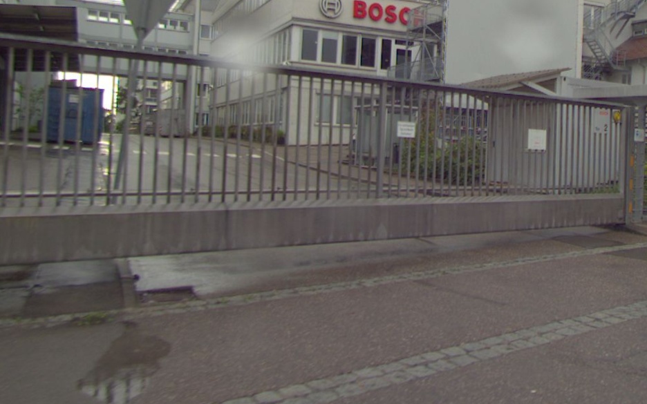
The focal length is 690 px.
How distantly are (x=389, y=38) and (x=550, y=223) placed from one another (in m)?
33.2

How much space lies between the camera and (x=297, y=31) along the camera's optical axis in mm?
40127

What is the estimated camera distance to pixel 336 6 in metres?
40.6

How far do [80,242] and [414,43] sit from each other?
1488 inches

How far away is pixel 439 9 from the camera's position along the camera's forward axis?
42935mm

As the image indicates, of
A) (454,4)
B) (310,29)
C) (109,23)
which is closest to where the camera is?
(454,4)

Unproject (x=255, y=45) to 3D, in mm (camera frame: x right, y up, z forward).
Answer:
(-4822, 10788, 49274)

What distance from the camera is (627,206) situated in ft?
38.1

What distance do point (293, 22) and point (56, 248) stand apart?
114ft

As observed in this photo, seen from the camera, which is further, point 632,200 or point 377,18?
point 377,18

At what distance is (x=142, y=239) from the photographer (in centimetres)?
722

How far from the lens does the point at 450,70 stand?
35.0m

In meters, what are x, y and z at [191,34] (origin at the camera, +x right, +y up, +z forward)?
(-15.03, 18.48, 79.69)

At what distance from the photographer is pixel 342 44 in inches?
1842

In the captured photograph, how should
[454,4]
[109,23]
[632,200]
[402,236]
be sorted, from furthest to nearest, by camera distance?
[109,23], [454,4], [632,200], [402,236]

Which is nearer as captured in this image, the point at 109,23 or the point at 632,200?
the point at 632,200

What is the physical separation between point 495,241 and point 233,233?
4.30m

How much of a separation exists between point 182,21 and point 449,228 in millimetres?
74998

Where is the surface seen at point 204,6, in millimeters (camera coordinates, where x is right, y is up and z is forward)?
(-13507, 21651, 79416)

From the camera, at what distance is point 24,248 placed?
6.68m

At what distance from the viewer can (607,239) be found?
1039 centimetres

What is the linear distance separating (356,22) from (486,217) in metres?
33.3

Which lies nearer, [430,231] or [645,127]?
[430,231]
